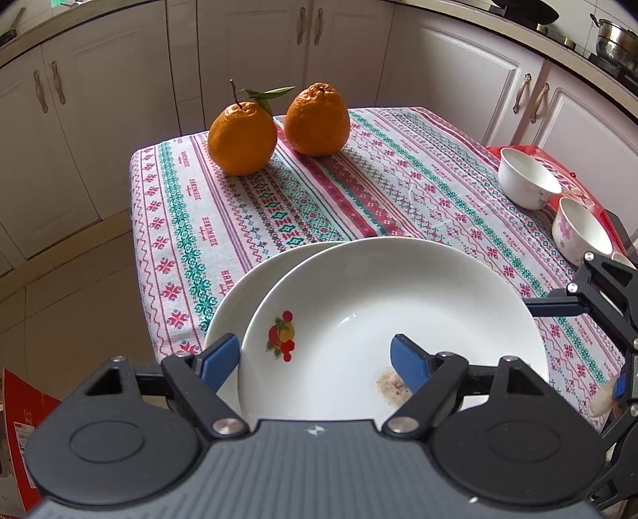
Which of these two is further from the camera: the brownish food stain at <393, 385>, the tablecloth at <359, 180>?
tablecloth
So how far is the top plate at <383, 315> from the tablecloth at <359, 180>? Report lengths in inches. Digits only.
8.3
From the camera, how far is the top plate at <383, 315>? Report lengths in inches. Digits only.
6.8
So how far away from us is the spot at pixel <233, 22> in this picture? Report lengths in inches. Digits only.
25.0
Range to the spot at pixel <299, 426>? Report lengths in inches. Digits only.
2.4
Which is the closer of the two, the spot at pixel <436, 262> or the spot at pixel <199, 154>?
spot at pixel <436, 262>
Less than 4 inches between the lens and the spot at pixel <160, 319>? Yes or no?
no
